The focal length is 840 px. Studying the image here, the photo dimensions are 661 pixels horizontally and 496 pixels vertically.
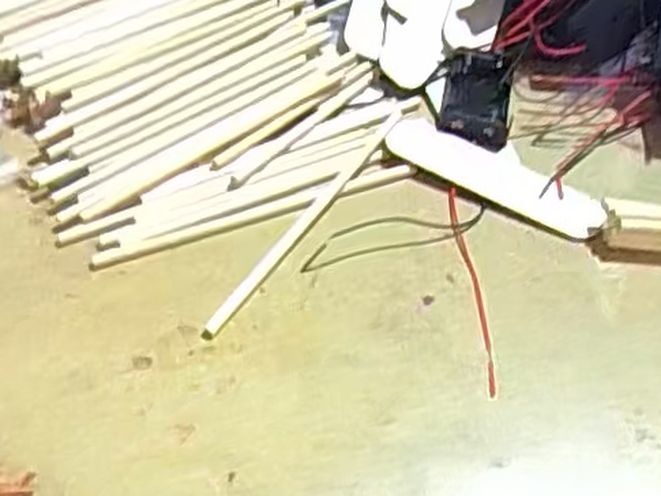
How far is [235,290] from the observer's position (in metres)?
0.338

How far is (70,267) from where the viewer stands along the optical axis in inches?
13.66

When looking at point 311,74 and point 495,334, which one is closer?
point 495,334

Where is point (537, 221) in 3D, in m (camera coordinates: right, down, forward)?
(0.091, -0.012, 0.371)

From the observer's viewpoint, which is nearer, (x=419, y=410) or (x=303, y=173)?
(x=419, y=410)

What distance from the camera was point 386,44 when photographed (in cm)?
43.0

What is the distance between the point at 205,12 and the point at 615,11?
207 mm

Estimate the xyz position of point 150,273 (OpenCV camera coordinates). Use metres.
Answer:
(-0.073, 0.010, 0.346)

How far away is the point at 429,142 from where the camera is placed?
398 millimetres

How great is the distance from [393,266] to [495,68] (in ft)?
0.449

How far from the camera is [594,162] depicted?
0.401 metres

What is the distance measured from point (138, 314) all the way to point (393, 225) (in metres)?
0.112

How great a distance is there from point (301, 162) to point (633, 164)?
0.159 meters

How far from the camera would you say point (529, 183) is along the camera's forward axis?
0.385m

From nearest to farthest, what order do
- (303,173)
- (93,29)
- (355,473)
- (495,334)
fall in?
(355,473) < (495,334) < (303,173) < (93,29)

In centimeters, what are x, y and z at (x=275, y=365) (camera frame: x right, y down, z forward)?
(-2.1, 4.4, 31.8)

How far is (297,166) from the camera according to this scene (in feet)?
1.273

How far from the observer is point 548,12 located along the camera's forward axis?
0.424m

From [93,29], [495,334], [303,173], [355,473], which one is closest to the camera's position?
[355,473]

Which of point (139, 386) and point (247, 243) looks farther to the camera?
point (247, 243)

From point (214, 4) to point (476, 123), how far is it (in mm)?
151

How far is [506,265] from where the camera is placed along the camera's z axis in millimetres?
355

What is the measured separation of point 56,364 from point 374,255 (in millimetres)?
133
